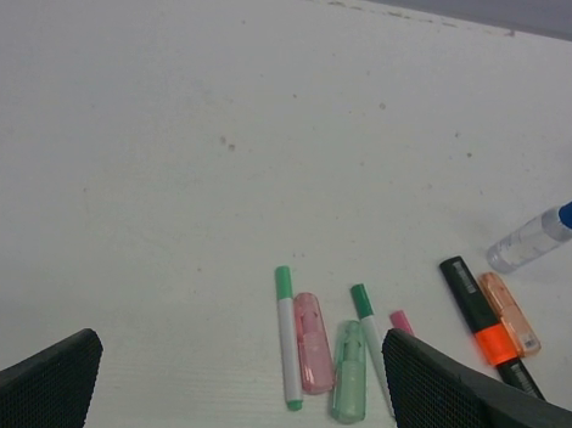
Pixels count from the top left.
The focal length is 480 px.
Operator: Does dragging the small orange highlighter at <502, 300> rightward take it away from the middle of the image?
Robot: Yes.
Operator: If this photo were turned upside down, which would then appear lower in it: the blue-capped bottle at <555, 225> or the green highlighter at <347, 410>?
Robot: The blue-capped bottle.
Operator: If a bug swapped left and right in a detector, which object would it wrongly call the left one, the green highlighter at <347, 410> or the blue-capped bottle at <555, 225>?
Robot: The blue-capped bottle.
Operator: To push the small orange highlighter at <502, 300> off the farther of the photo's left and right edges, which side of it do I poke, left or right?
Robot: Right.
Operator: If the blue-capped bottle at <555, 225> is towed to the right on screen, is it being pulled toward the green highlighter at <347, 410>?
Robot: No.
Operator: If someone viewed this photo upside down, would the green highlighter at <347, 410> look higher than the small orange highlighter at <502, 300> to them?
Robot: Yes.
